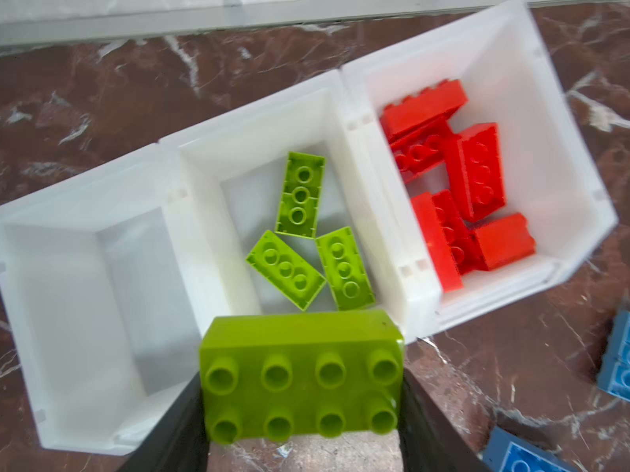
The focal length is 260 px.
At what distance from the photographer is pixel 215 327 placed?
8.5 cm

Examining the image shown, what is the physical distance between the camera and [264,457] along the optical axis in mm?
229

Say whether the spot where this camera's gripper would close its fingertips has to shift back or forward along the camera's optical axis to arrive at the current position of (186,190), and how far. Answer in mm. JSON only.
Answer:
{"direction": "forward", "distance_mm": 65}

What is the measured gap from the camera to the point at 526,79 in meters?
0.174

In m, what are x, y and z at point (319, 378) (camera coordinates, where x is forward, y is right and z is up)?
(0.078, 0.001, -0.039)

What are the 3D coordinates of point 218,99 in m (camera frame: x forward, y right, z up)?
(0.244, -0.090, 0.120)

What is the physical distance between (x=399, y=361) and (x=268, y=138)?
0.528 ft

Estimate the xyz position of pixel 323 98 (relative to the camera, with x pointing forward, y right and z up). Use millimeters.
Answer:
(171, 5, 83)

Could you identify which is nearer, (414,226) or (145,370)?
(414,226)

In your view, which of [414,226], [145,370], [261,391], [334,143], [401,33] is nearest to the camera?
[261,391]

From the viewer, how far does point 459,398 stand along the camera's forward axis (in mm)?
233

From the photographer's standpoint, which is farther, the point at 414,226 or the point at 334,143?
the point at 334,143

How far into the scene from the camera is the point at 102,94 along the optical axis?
0.799 ft

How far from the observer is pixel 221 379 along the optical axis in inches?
3.09

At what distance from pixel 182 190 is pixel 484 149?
21.2 cm

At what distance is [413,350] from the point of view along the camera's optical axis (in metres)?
0.235

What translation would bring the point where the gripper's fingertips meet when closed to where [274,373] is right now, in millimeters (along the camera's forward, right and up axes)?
(-15, -8, 12)

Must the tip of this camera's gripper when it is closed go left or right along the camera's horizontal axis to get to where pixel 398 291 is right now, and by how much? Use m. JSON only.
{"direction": "right", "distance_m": 0.056}

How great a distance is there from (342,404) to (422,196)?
0.137 metres

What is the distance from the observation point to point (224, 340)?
0.079 m

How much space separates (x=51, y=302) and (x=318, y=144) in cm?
22.6

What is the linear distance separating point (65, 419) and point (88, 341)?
48mm

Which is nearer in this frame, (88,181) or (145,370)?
(88,181)

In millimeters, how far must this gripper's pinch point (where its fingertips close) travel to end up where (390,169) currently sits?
121

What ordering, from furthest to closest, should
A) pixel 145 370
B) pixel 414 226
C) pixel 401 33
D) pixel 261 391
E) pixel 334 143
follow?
pixel 401 33 → pixel 145 370 → pixel 334 143 → pixel 414 226 → pixel 261 391

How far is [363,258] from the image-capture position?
0.234 m

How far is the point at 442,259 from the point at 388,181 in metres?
0.063
